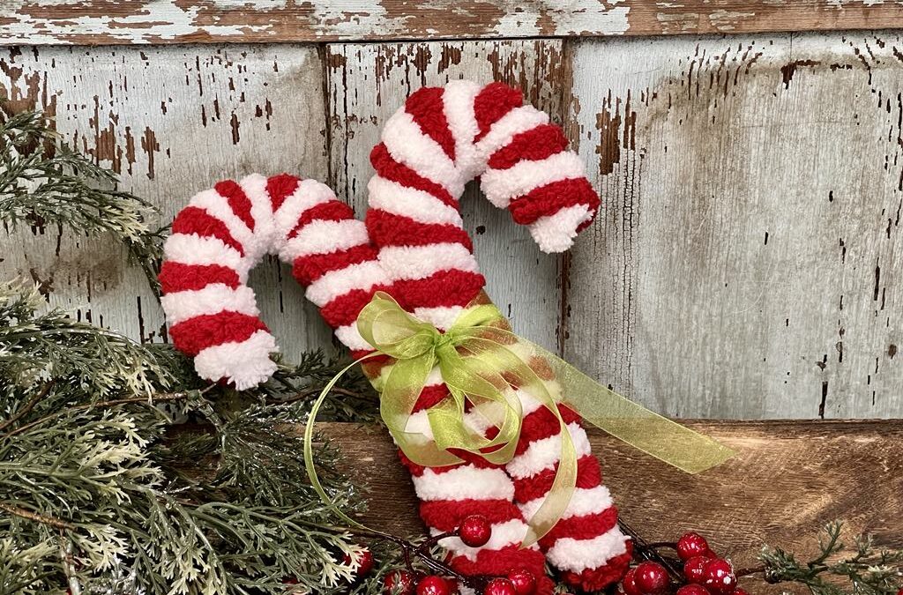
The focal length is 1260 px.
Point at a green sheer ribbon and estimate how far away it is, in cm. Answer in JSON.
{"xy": [496, 400], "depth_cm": 87.9}
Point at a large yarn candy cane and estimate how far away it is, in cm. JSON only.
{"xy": [228, 263], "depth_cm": 87.5}
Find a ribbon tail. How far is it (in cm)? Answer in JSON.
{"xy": [637, 422], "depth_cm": 91.4}
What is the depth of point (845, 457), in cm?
94.0
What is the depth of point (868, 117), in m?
0.937
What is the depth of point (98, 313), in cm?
95.5
